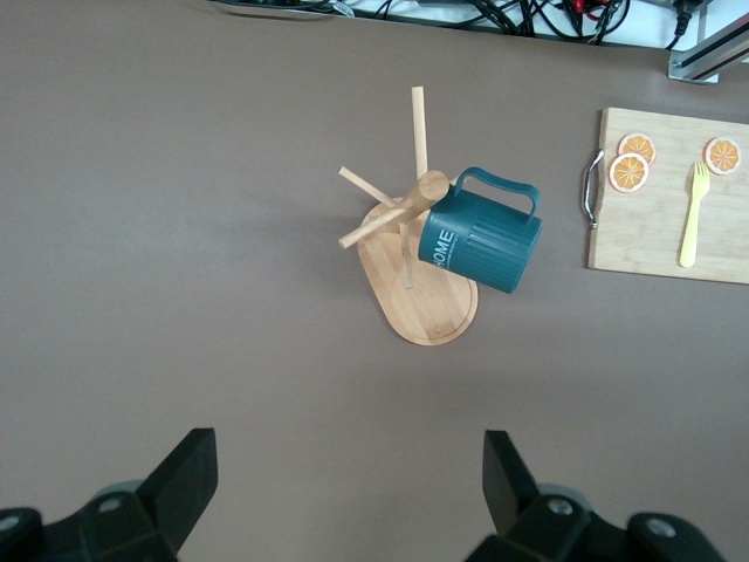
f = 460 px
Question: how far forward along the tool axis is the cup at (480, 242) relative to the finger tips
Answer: about 251 mm

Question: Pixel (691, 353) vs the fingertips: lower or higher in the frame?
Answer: higher

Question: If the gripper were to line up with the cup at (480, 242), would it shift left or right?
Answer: right

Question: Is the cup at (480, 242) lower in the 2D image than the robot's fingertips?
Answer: no

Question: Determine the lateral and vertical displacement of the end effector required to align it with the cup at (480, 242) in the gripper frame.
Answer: 102 mm to the right; 79 mm up

